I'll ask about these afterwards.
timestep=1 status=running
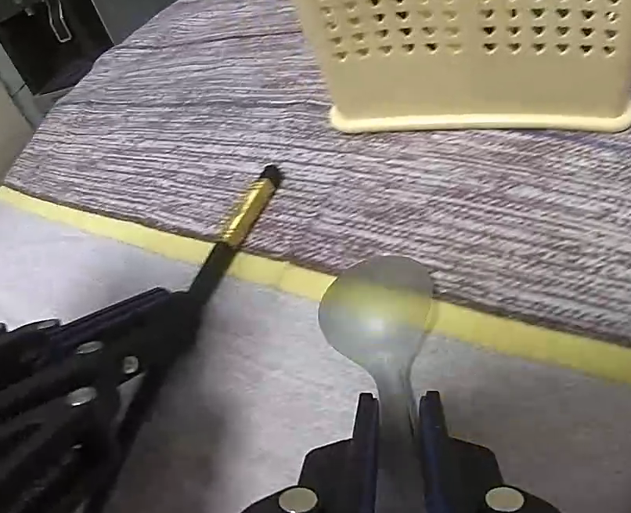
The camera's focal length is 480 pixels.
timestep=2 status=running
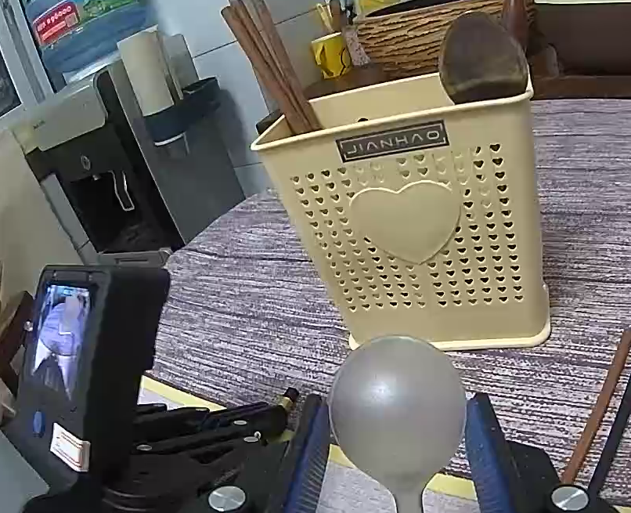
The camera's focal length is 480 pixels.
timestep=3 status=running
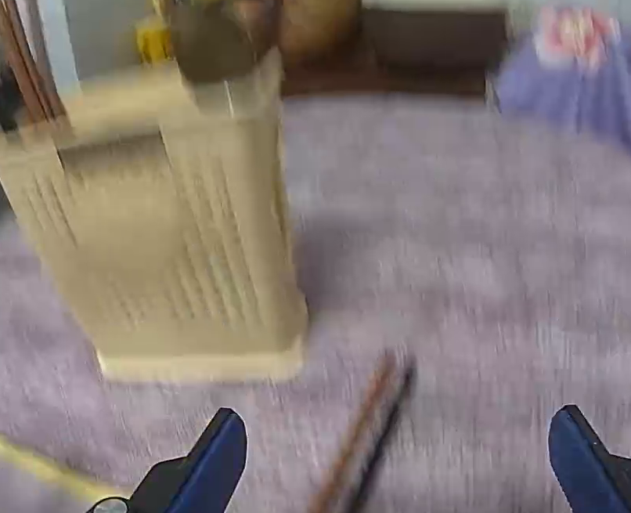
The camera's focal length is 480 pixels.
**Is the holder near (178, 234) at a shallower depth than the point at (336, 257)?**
yes

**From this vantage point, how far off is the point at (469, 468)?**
approximately 0.20 meters

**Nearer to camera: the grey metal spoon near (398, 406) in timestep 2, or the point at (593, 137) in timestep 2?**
the grey metal spoon near (398, 406) in timestep 2

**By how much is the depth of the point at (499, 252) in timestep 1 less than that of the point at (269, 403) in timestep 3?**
0.10 meters

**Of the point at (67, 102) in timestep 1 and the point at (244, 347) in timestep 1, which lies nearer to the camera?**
the point at (244, 347) in timestep 1

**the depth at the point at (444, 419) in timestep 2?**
approximately 0.12 meters

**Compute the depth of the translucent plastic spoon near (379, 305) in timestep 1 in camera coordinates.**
approximately 0.15 meters

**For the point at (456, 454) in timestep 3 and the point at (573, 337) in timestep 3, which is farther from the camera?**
the point at (573, 337) in timestep 3

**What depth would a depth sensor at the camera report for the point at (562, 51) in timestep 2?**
approximately 0.65 meters

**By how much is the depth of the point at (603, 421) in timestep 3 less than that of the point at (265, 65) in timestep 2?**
0.07 meters

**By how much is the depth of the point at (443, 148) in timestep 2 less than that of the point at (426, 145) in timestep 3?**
0.27 meters

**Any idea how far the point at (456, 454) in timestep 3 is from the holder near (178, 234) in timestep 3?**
approximately 0.16 meters

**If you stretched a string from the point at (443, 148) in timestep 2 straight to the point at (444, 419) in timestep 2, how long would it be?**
approximately 0.13 meters

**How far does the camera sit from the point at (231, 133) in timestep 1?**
approximately 0.24 meters

